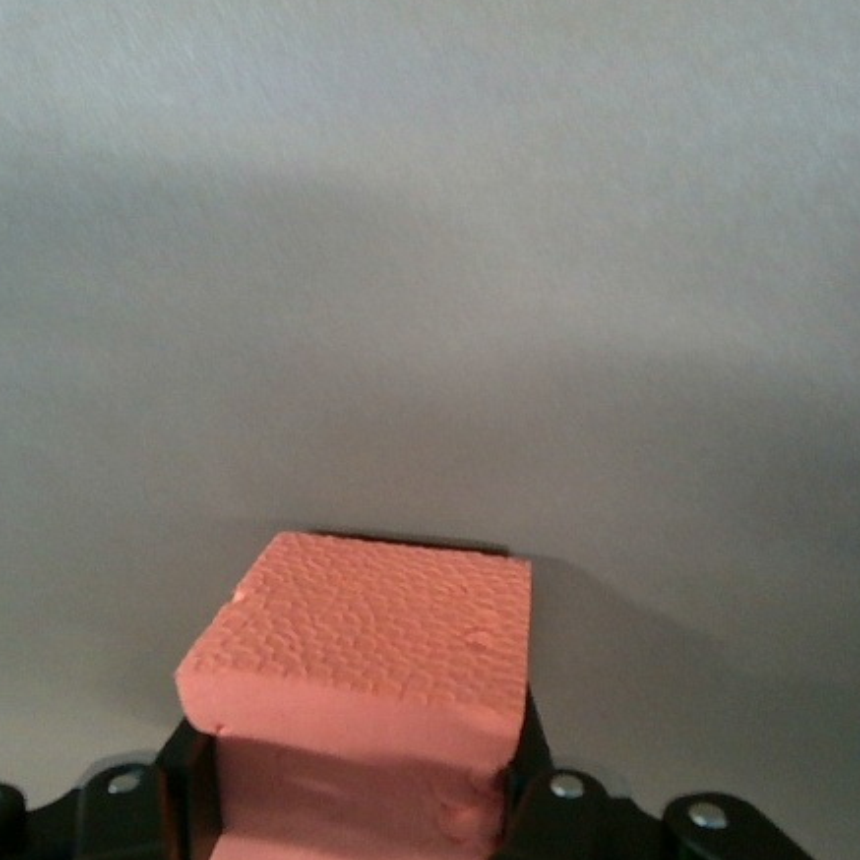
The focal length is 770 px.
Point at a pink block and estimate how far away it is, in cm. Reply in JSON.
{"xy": [359, 675], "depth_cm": 13.0}
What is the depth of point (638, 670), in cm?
19.0
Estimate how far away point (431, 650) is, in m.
0.138
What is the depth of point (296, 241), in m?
0.169
